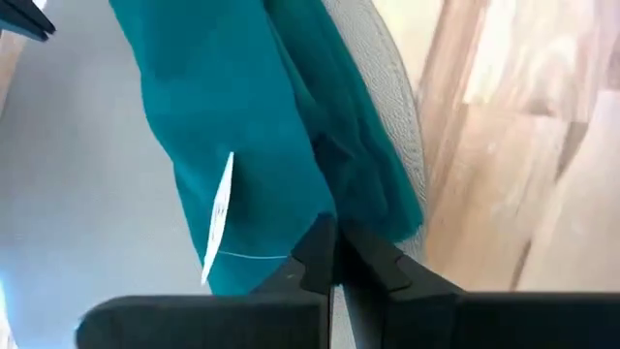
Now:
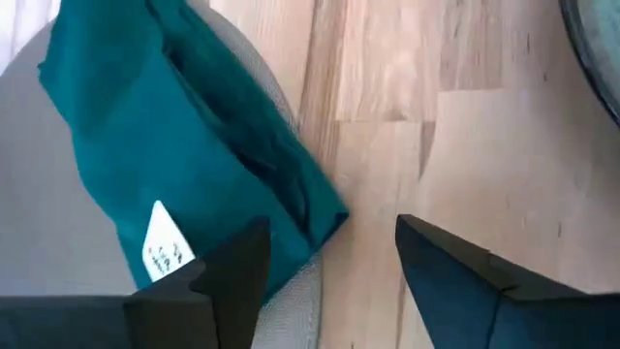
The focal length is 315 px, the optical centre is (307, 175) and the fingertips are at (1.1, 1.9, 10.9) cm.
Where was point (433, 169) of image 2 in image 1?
[574, 174]
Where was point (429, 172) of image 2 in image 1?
[569, 177]
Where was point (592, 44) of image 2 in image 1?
out of view
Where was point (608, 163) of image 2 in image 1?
out of view
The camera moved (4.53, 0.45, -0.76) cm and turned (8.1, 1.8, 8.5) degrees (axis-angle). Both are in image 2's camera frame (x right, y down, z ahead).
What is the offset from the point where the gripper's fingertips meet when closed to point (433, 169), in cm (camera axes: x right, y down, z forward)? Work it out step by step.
Same point in image 1: (574, 174)
Lens distortion: small
With the camera's turn undone = (574, 174) rotated by (-8.1, -1.8, -8.5) degrees = (558, 180)
Disparity in x = 558 - 433 = 125 px
Pixels from centre = 558 - 307 = 251 px
Depth = (focal length * move right - pixels from centre * move ahead) / disparity = (315 * 4.53 - 251 * (-0.76)) / 125 = (1426.95 - (-190.76)) / 125 = 1617.71 / 125 = 12.9 cm
Right of the camera = (x - centre x) * depth / focal length = (433 - 307) * 12.9 / 315 = 5.2 cm
Down from the camera = (y - centre y) * depth / focal length = (169 - 175) * 12.9 / 315 = -0.2 cm
From the fingertips = (right, down, depth) - fingertips = (5.2, -0.2, 12.9) - (1.1, 1.9, 10.9) = (4.1, -2.1, 2.0) cm
If I closed now, would that point be between the fingertips? no
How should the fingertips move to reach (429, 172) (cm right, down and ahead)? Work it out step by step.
Same point in image 1: (569, 177)
Lens distortion: small
With the camera's turn undone = (569, 177) rotated by (-8.1, -1.8, -8.5) degrees = (554, 184)
Disparity in x = 554 - 429 = 125 px
Pixels from centre = 554 - 307 = 247 px
Depth = (focal length * move right - pixels from centre * move ahead) / disparity = (315 * 4.53 - 247 * (-0.76)) / 125 = (1426.95 - (-187.72)) / 125 = 1614.67 / 125 = 12.9 cm
Right of the camera = (x - centre x) * depth / focal length = (429 - 307) * 12.9 / 315 = 5.0 cm
Down from the camera = (y - centre y) * depth / focal length = (172 - 175) * 12.9 / 315 = -0.1 cm
From the fingertips = (right, down, depth) - fingertips = (5.0, -0.1, 12.9) - (1.1, 1.9, 10.9) = (3.9, -2.0, 2.0) cm
If I closed now, would that point be between the fingertips? no
